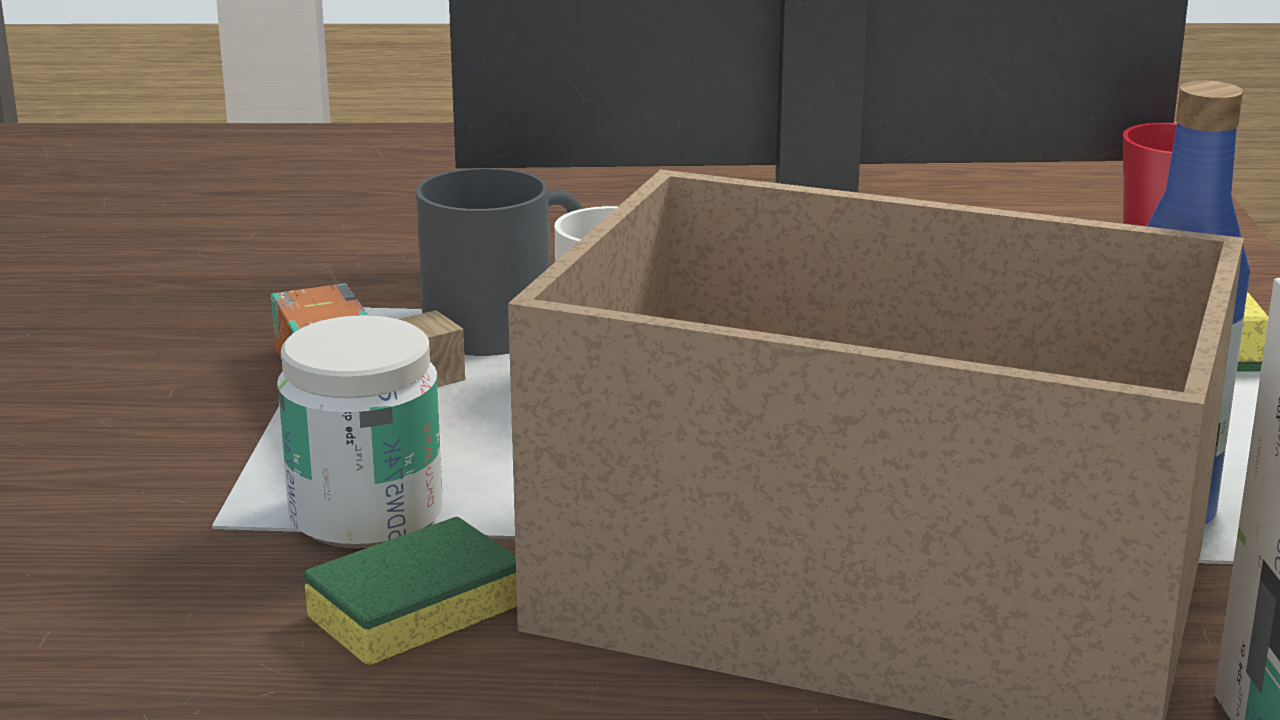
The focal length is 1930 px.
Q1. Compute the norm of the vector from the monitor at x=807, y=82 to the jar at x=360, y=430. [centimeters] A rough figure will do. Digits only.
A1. 47

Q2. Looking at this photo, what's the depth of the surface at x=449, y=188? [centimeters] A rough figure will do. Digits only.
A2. 125

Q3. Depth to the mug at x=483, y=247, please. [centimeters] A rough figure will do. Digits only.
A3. 119

